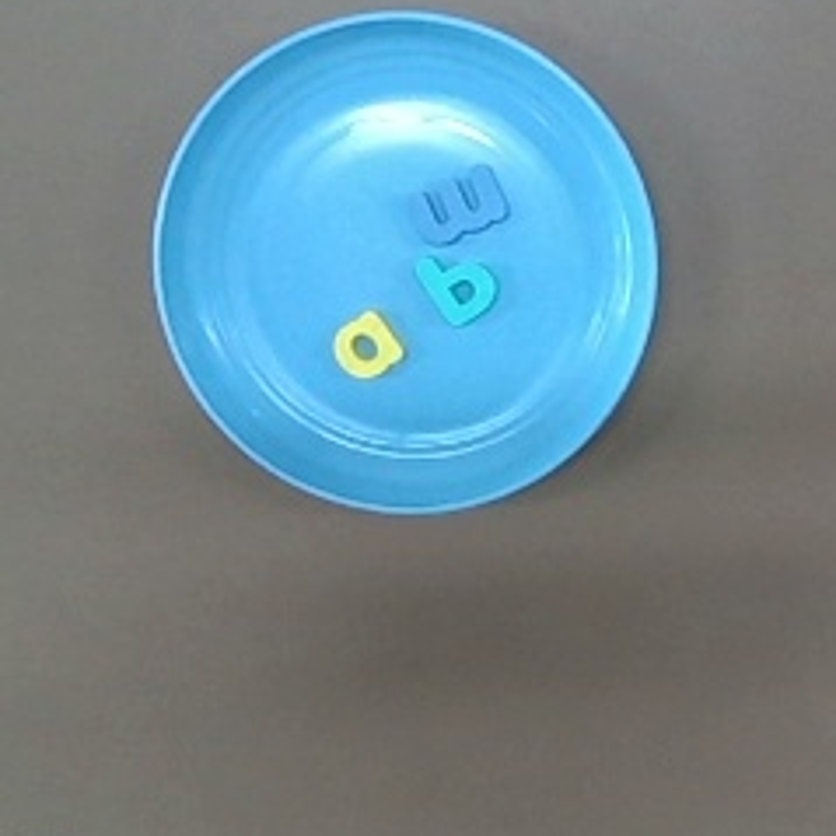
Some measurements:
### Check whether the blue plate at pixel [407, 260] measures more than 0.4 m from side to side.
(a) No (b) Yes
a

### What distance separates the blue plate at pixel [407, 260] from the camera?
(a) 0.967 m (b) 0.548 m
b

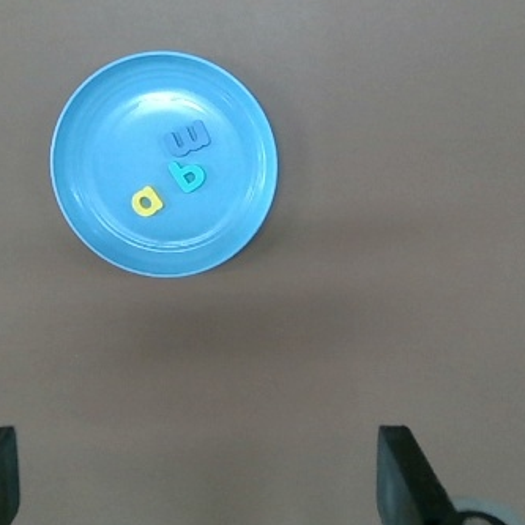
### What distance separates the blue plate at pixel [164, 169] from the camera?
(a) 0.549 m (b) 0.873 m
a

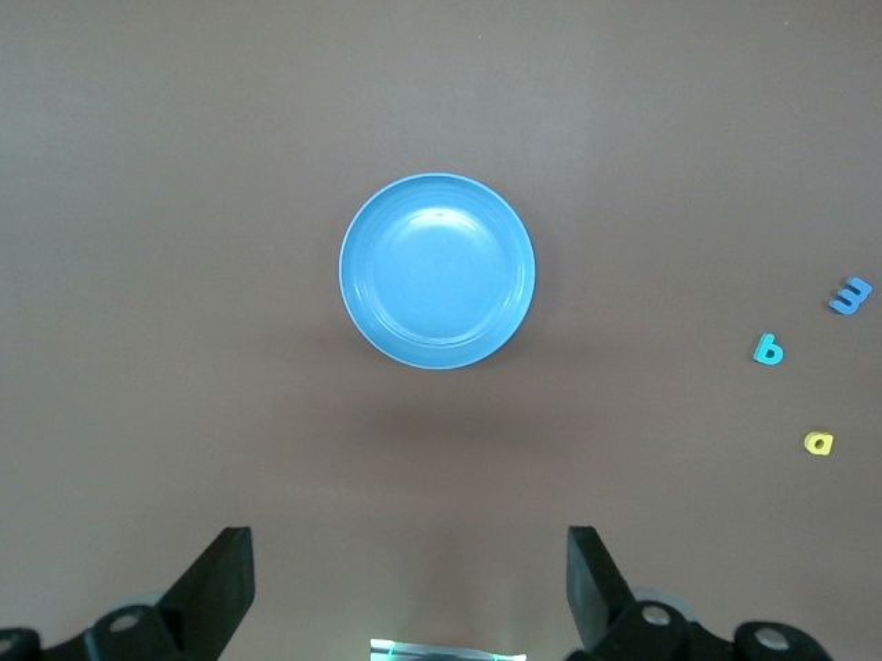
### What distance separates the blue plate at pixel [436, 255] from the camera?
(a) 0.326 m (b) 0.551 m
b

